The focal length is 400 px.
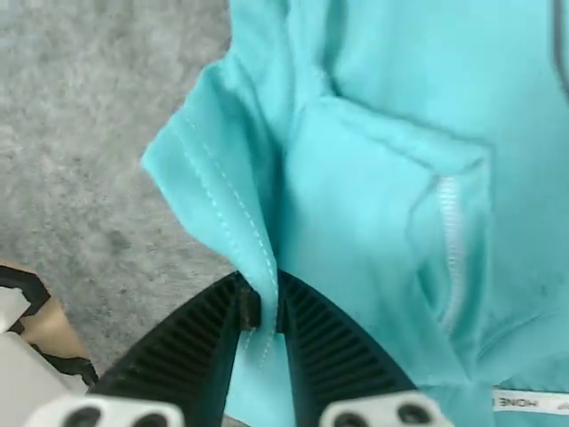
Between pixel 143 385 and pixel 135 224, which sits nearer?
pixel 143 385

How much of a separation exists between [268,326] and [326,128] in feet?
0.211

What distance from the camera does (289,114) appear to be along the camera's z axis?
0.127 metres

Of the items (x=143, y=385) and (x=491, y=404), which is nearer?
(x=143, y=385)

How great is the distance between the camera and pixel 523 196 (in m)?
0.128

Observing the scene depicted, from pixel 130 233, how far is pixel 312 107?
0.090 meters

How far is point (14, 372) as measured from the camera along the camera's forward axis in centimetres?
14.9

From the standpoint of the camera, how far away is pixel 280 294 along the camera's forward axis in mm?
119

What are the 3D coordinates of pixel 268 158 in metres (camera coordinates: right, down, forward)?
(-0.008, -0.018, 0.131)

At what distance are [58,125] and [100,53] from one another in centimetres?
3.2

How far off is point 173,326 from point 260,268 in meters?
0.032

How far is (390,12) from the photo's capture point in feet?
0.365

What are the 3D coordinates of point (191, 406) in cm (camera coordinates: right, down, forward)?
(-2.0, 3.7, 7.8)

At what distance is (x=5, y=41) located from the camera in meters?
0.129

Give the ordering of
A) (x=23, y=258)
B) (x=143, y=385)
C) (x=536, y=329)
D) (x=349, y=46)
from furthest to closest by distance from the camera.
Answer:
(x=23, y=258) → (x=536, y=329) → (x=349, y=46) → (x=143, y=385)

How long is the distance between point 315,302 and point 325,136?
0.052 metres

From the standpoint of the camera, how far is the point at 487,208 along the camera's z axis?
5.14 inches

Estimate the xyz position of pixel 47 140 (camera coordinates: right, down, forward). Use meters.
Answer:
(-0.088, -0.026, 0.144)

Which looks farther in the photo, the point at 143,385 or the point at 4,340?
the point at 4,340

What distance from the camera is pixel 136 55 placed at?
129mm

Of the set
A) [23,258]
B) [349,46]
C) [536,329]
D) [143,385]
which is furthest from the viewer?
[23,258]

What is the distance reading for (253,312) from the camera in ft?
0.387

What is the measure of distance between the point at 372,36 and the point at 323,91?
2.0 centimetres
